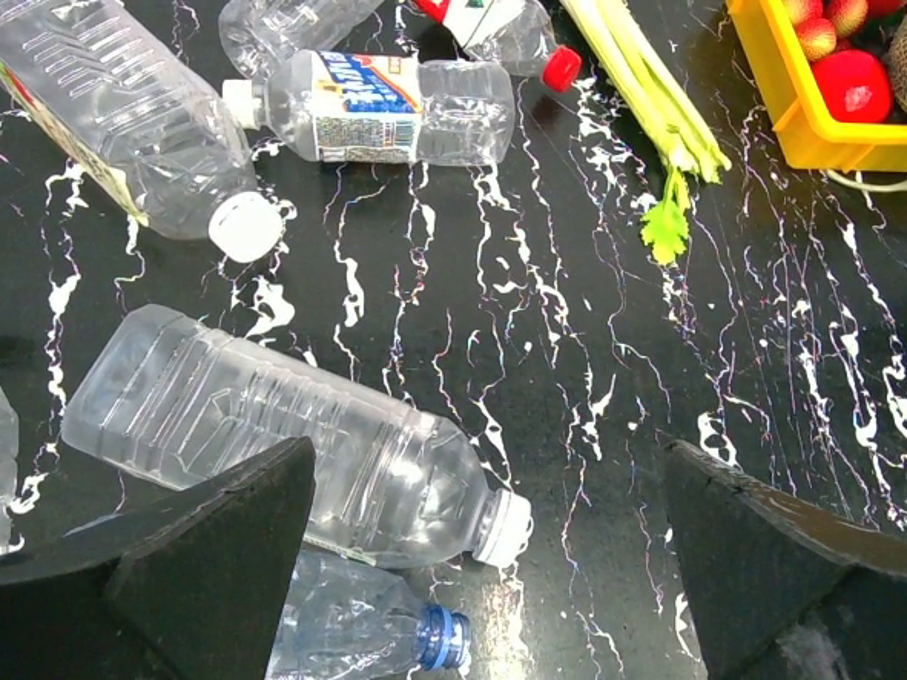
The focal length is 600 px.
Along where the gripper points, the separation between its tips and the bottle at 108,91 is 26cm.
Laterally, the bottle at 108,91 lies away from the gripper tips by 22cm to the left.
